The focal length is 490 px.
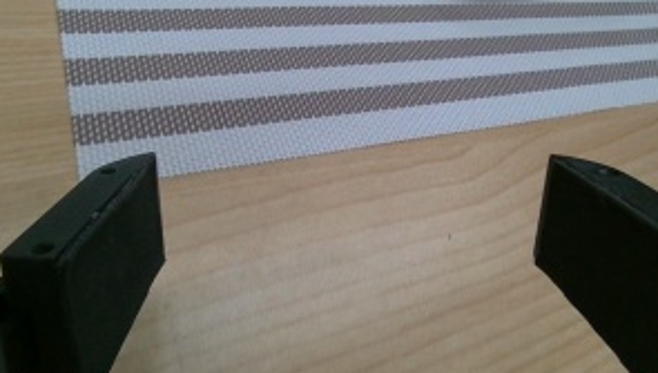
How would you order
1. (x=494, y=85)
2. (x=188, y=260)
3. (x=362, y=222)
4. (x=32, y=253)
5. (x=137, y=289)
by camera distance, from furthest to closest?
(x=494, y=85), (x=362, y=222), (x=188, y=260), (x=137, y=289), (x=32, y=253)

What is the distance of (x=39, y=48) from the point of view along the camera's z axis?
14.8 cm

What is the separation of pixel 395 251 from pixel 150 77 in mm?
97

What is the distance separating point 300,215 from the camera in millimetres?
147

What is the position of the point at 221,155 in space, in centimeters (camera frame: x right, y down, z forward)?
(-3.3, -1.0, 14.9)

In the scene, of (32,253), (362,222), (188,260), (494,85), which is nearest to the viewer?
(32,253)

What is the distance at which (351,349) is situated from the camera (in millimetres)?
131

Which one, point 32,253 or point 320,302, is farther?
point 320,302

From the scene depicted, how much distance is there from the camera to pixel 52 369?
67 mm

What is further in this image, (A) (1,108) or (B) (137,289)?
(A) (1,108)

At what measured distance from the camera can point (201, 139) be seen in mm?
149

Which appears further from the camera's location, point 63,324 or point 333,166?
point 333,166

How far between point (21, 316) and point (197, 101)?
103 mm

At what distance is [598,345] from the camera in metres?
0.156

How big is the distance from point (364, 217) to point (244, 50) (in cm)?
7.6

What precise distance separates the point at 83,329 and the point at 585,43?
10.32 inches

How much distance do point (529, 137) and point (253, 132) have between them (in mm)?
113

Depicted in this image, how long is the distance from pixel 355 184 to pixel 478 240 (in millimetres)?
44

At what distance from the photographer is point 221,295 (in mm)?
128

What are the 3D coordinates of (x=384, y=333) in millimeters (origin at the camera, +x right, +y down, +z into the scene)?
(15, 40, 137)

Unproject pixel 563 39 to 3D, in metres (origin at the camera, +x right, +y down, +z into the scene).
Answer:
(0.118, -0.075, 0.244)

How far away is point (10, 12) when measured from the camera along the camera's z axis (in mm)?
151

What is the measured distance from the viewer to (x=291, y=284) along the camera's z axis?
0.135 metres
